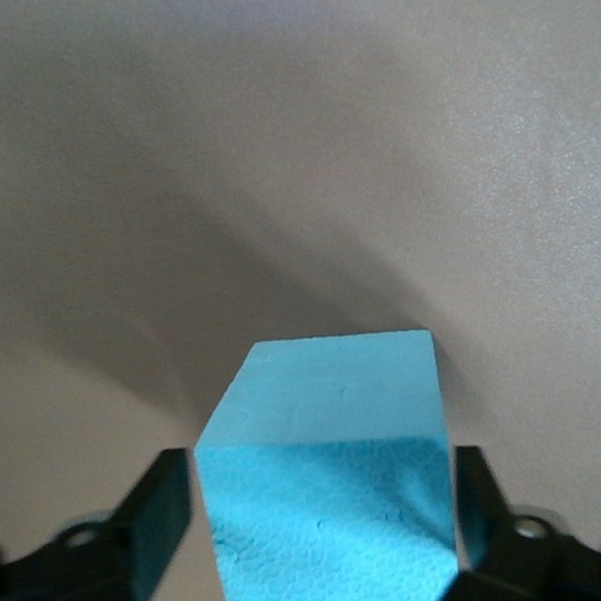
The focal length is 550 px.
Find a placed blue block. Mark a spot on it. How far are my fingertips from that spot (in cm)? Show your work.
Where the fingertips would meet: at (322, 462), depth ≈ 16.4 cm
Placed blue block: at (321, 451), depth ≈ 12.1 cm
Ahead = object depth - fingertip depth = 12.1 - 16.4 = -4.3 cm
Right of the fingertips ≈ 0.3 cm
Down from the fingertips ≈ -1.8 cm
Distance = √(ahead² + right² + down²) = √((-4.3)² + 0.3² + (-1.8)²) = 4.7 cm
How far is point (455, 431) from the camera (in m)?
0.188
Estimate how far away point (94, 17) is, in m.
0.160
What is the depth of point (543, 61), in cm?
15.6
